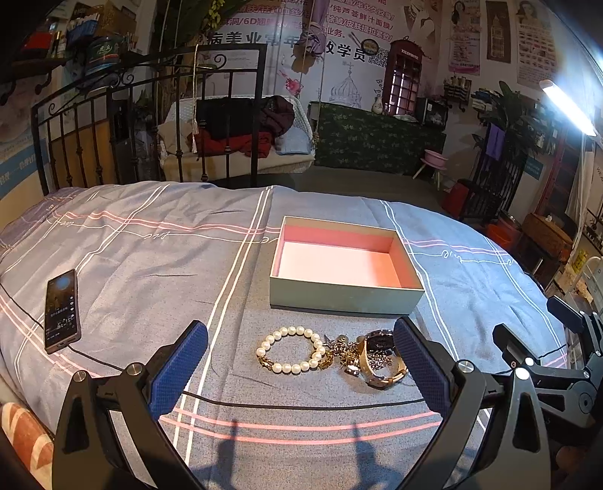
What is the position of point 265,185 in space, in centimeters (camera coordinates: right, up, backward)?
(-30.5, 57.6, -187.6)

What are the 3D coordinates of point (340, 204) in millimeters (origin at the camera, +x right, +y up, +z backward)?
(96, 120, -549)

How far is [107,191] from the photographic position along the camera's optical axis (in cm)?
51.0

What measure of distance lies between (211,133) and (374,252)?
57.98 inches

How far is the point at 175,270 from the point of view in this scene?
1.050ft

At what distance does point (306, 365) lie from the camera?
0.213 m

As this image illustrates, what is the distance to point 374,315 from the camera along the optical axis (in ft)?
0.949

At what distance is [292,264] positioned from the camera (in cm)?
35.5

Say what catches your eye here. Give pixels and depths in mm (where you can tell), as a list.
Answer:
- phone [61, 309]
- gold watch [383, 358]: 230 mm
- pearl bracelet [290, 351]
- open pale green box [345, 296]: 272 mm
- black cable [302, 408]

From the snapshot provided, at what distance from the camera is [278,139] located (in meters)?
1.531

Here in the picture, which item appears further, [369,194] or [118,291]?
[369,194]

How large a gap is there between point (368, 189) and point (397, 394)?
210.3 cm

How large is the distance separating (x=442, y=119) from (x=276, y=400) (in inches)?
143.10

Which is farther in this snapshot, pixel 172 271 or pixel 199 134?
pixel 199 134

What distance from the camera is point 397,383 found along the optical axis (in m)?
0.206

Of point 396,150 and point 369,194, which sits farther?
point 396,150

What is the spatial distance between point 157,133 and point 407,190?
93.47 inches

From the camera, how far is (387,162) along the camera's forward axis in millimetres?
2555
